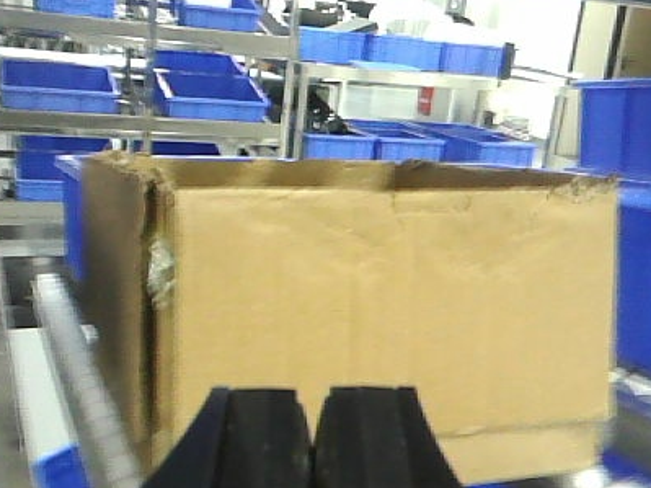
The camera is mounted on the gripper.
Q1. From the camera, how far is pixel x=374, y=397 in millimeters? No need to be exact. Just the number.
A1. 110

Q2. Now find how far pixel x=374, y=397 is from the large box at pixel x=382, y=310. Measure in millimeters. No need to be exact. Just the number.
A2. 390

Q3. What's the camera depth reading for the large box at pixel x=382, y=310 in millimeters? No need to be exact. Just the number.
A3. 499

